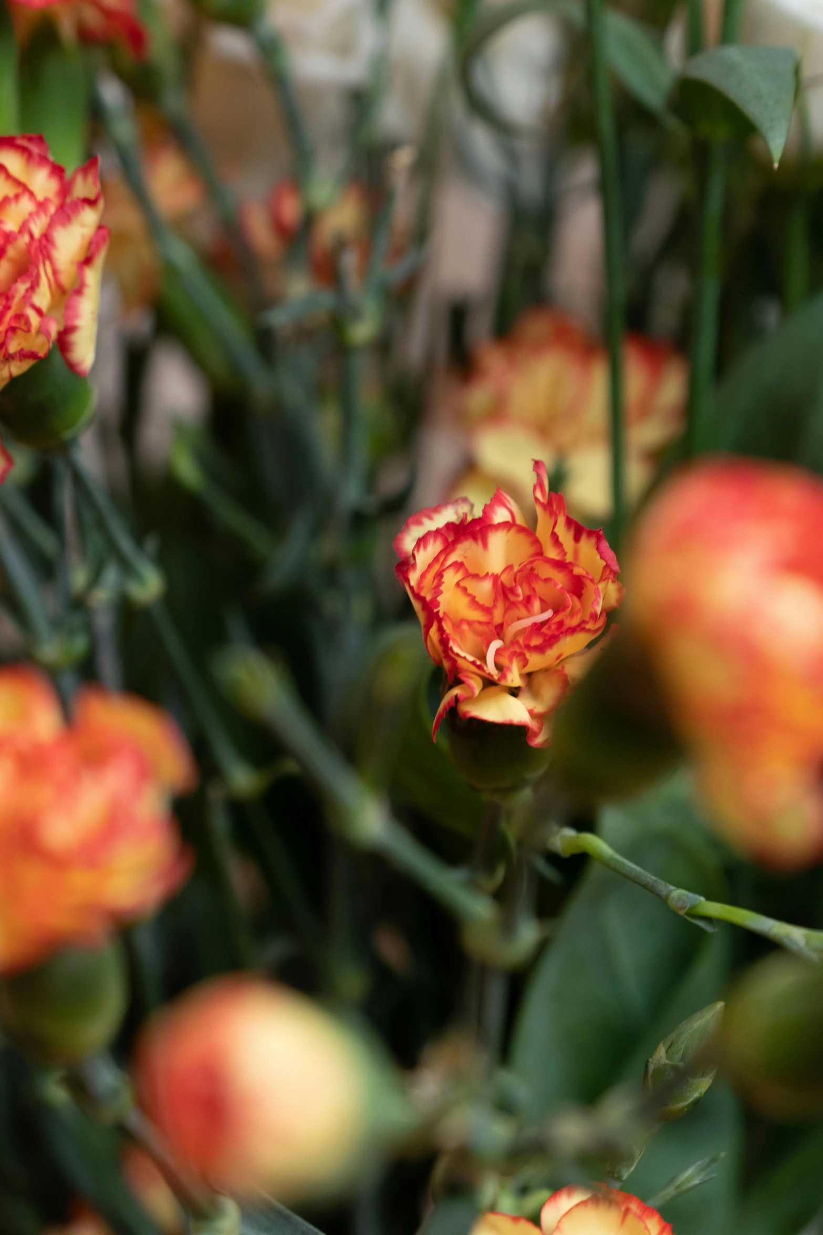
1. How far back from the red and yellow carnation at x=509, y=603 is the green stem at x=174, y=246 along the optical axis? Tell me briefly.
14.5 cm more distance.
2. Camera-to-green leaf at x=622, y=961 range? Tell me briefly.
Maybe 33.5 cm.
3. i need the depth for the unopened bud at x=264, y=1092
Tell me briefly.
It's 19.5 cm away.
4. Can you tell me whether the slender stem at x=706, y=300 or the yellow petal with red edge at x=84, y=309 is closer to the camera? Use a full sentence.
The closer one is the yellow petal with red edge.
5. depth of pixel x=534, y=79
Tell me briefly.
Somewhere near 47.2 cm.
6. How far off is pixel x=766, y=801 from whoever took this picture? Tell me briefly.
Roughly 18.7 cm from the viewpoint.
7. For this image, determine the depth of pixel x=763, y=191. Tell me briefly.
Maybe 38.8 cm.
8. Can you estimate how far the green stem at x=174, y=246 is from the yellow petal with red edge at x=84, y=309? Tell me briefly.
Around 12.4 cm, point to point.
